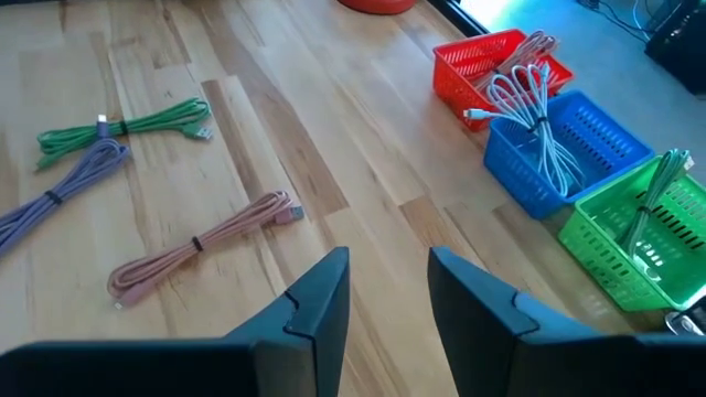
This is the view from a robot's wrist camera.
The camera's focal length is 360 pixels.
required lateral move for the blue basket at pixel [609, 152]:
right
the green basket at pixel [675, 237] L/R:
right
